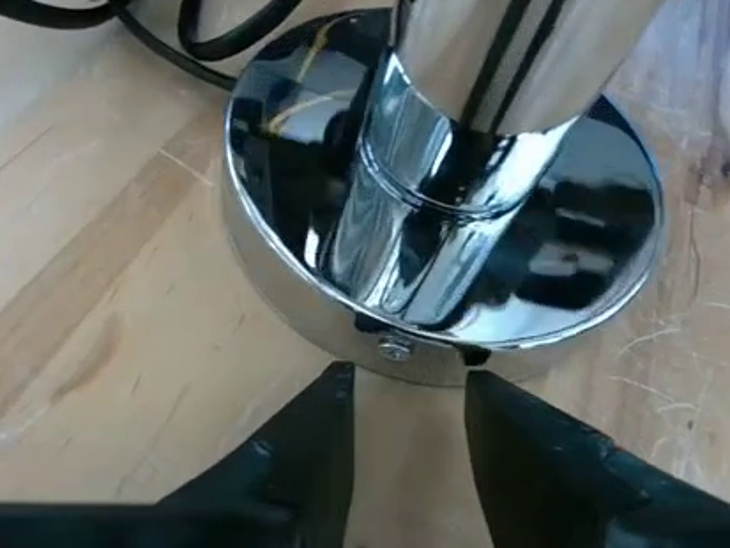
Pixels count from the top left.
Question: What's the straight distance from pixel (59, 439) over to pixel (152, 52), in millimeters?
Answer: 97

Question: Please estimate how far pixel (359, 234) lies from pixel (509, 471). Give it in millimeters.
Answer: 49

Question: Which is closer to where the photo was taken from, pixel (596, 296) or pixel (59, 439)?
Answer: pixel (59, 439)

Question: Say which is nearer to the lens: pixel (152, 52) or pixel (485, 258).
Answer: pixel (485, 258)

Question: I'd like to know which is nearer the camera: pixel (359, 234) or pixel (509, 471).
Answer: pixel (509, 471)

